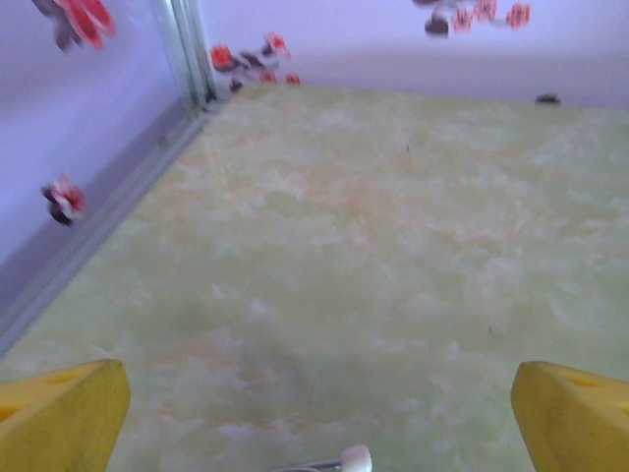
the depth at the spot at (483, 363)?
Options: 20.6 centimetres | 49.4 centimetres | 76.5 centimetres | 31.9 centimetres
20.6 centimetres

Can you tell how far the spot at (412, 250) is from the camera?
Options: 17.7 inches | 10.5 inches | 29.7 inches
10.5 inches

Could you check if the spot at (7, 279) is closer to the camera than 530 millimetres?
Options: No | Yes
Yes

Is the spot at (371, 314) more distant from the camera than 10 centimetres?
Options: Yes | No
Yes

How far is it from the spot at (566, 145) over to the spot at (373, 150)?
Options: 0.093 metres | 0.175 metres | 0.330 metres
0.175 metres

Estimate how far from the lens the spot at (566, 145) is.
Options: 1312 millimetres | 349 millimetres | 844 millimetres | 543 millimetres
349 millimetres

